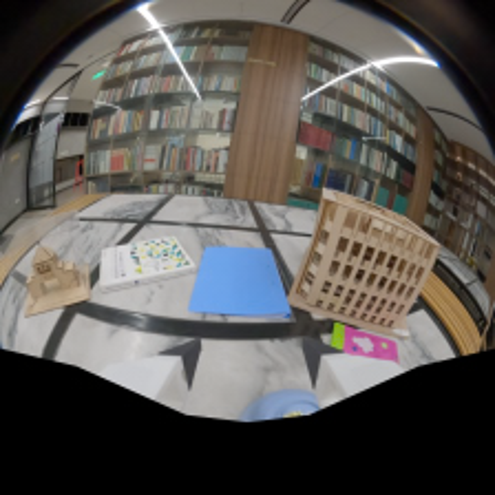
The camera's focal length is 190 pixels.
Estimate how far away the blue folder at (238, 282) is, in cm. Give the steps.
True span ≈ 24.1 cm
Edges: (195, 282), (281, 282)
Span in the image = 281 - 195 = 86 px
Distance from the camera = focal length · true span / span in the image = 190 · 24.1 / 86 = 53.2 cm
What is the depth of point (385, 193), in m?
2.201
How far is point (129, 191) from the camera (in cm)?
203.0
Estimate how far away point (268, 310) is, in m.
0.436
